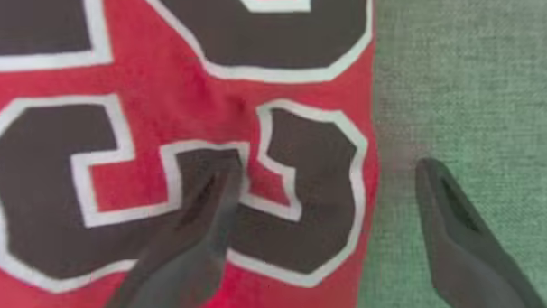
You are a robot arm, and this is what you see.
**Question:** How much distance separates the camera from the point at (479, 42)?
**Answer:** The point at (479, 42) lies at roughly 96 millimetres from the camera.

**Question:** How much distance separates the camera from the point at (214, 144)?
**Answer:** The point at (214, 144) lies at roughly 96 millimetres from the camera.

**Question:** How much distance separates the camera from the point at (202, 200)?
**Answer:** The point at (202, 200) lies at roughly 91 millimetres from the camera.

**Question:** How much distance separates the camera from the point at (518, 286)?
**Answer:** The point at (518, 286) lies at roughly 72 millimetres from the camera.

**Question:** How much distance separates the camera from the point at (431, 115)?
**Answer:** The point at (431, 115) lies at roughly 102 millimetres from the camera.

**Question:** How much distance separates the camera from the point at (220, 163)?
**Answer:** The point at (220, 163) lies at roughly 96 millimetres from the camera.

